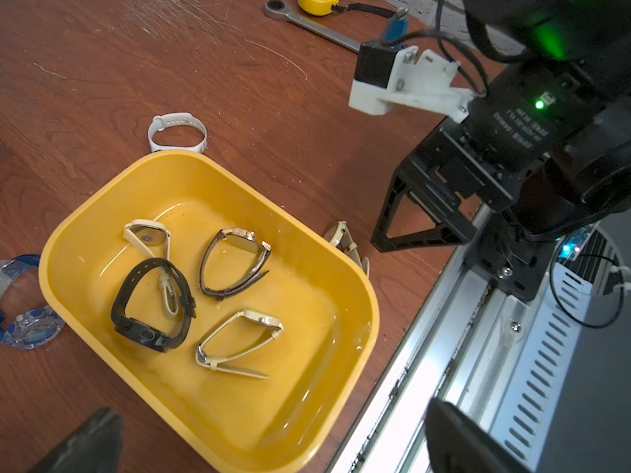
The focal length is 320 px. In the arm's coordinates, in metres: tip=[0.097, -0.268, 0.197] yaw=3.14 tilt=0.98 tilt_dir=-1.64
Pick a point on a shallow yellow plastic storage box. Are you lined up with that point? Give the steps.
Shallow yellow plastic storage box: at (257, 425)
Spot straight below the gripper: (258, 418)
Gap right in the picture ≈ 0.000 m
Gap up in the picture ≈ -0.005 m
Picture right, in the arm's axes = (cos(yaw), sin(yaw)) = (cos(3.14), sin(3.14)) = (-1.000, 0.002)
Picture up, in the arm's axes = (-sin(yaw), cos(yaw)) = (-0.002, -1.000)
Move = gap right · picture right + gap up · picture up = 0.000 · (-1.000, 0.002) + (-0.005) · (-0.002, -1.000) = (0.000, 0.005) m
New position = tip + move = (0.097, -0.268) + (0.000, 0.005) = (0.097, -0.263) m
Length of the move = √(0.000² + 0.005²) = 0.005 m
Lined up (within 0.02 m)? 0.005 < 0.02, so yes
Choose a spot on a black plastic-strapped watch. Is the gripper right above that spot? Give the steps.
Black plastic-strapped watch: at (139, 332)
Spot straight below the gripper: (258, 418)
Gap right in the picture ≈ -0.096 m
Gap up in the picture ≈ 0.056 m
Picture right, in the arm's axes = (cos(yaw), sin(yaw)) = (cos(3.14), sin(3.14)) = (-1.000, 0.002)
Picture up, in the arm's axes = (-sin(yaw), cos(yaw)) = (-0.002, -1.000)
Move = gap right · picture right + gap up · picture up = -0.096 · (-1.000, 0.002) + 0.056 · (-0.002, -1.000) = (0.096, -0.056) m
New position = tip + move = (0.097, -0.268) + (0.096, -0.056) = (0.193, -0.324) m
Length of the move = √(0.096² + (-0.056)²) = 0.111 m
Lined up (within 0.02 m)? 0.111 ≥ 0.02, so no
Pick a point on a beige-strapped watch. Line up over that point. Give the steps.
Beige-strapped watch: at (146, 232)
Spot straight below the gripper: (258, 418)
Gap right in the picture ≈ -0.113 m
Gap up in the picture ≈ 0.149 m
Picture right, in the arm's axes = (cos(yaw), sin(yaw)) = (cos(3.14), sin(3.14)) = (-1.000, 0.002)
Picture up, in the arm's axes = (-sin(yaw), cos(yaw)) = (-0.002, -1.000)
Move = gap right · picture right + gap up · picture up = -0.113 · (-1.000, 0.002) + 0.149 · (-0.002, -1.000) = (0.113, -0.149) m
New position = tip + move = (0.097, -0.268) + (0.113, -0.149) = (0.210, -0.417) m
Length of the move = √(0.113² + (-0.149)²) = 0.187 m
Lined up before the move (within 0.02 m)? 0.187 ≥ 0.02, so no
